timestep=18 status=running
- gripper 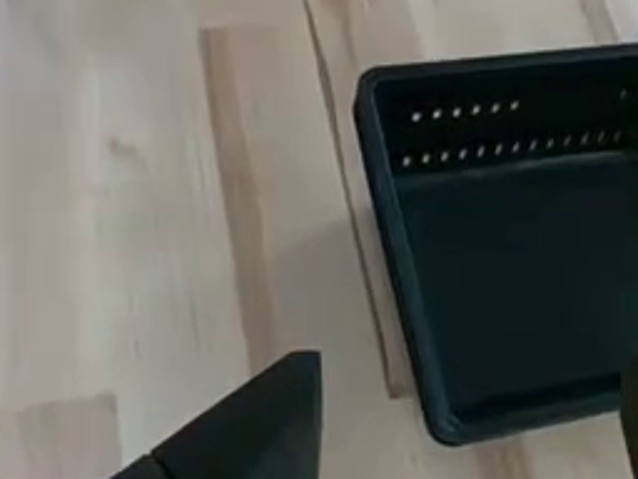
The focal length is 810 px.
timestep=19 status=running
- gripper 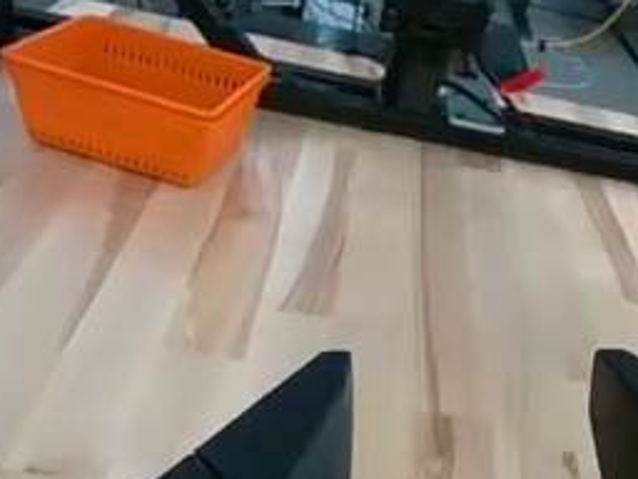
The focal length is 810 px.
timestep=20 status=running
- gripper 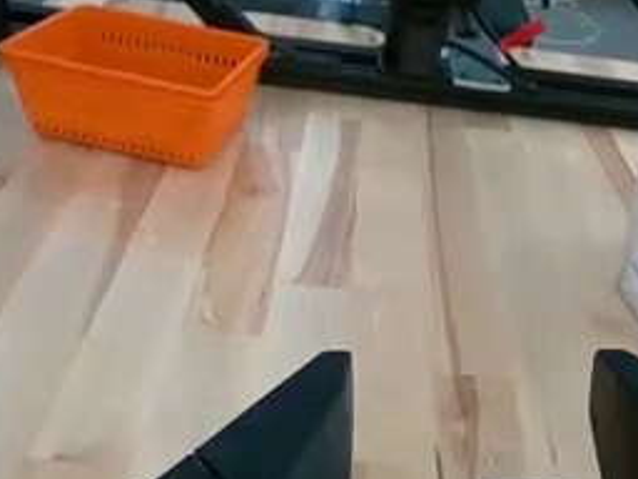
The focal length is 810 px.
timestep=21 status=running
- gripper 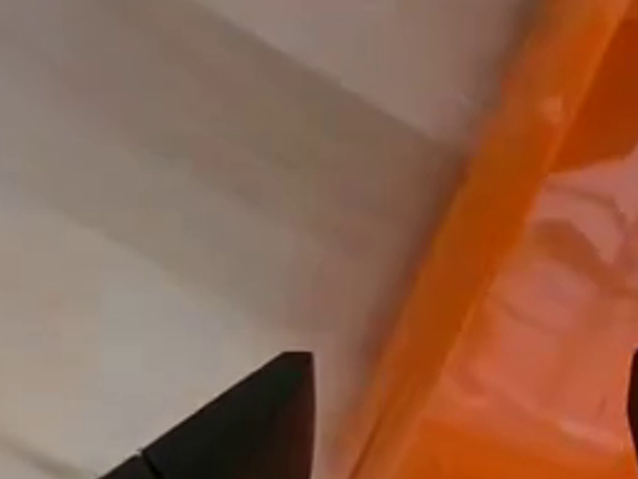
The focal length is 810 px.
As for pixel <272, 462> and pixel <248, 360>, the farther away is pixel <248, 360>.
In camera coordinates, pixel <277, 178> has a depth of 157 mm.
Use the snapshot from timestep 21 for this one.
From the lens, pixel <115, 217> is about 161 mm away.
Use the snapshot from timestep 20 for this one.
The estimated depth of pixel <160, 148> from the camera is 575 mm.
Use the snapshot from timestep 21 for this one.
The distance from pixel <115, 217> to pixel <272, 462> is 90 mm.
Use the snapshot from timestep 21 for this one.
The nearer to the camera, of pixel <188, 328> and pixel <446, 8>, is pixel <446, 8>.
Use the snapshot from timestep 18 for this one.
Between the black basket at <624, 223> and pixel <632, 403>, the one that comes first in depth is pixel <632, 403>.
